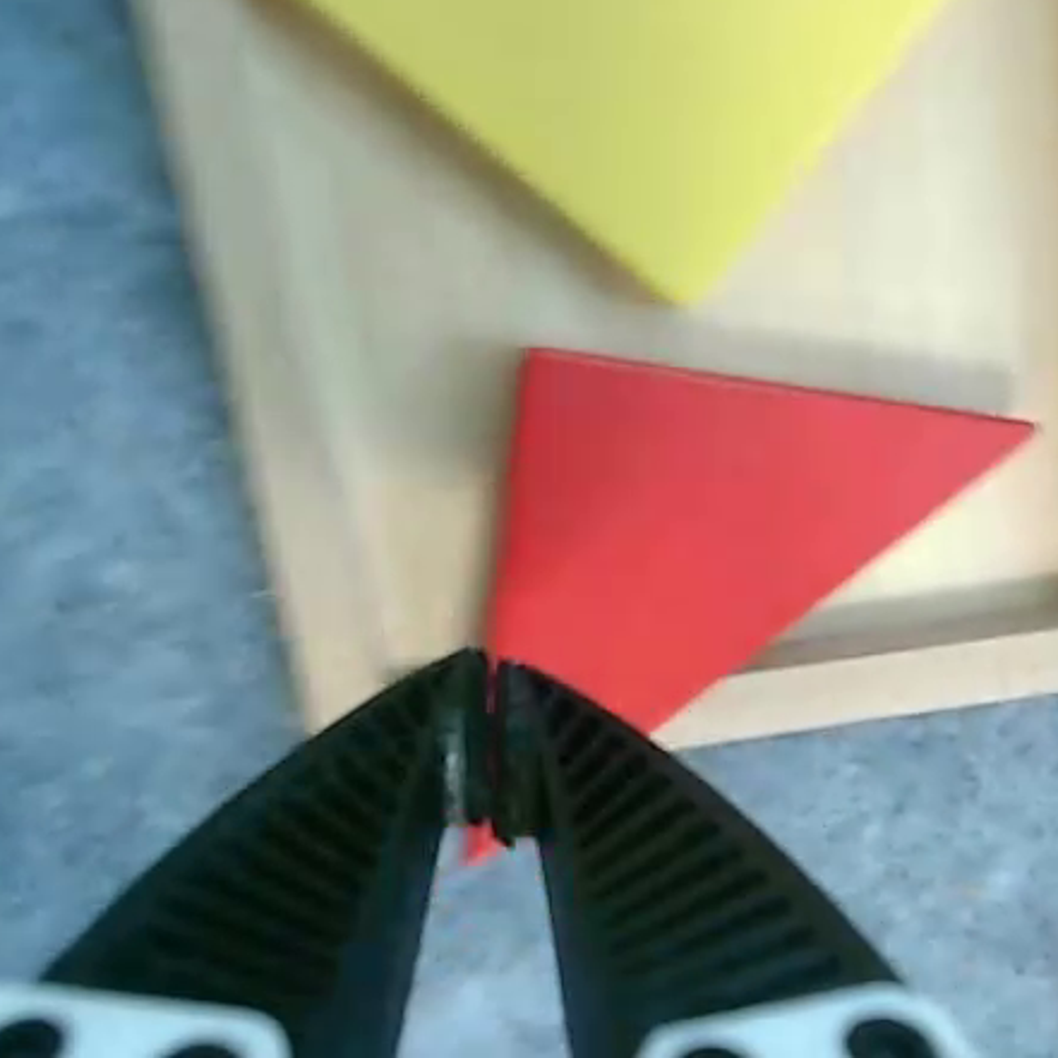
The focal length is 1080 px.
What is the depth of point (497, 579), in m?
0.148
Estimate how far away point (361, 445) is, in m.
0.144
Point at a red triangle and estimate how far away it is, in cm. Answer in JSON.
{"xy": [704, 509], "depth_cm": 14.4}
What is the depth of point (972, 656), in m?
0.152
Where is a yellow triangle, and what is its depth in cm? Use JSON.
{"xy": [656, 51], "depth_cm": 12.7}
